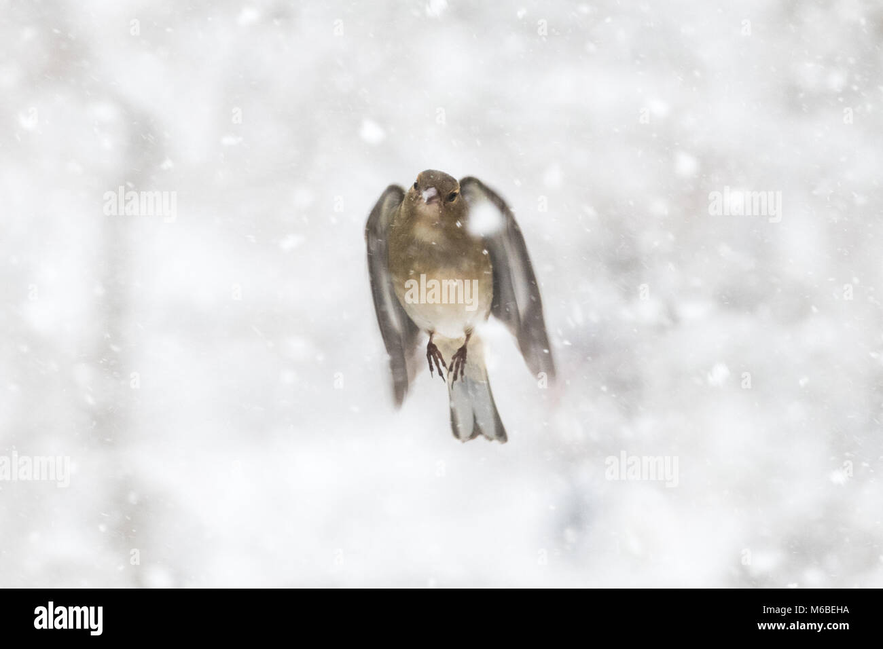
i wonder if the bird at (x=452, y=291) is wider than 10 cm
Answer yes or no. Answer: No.
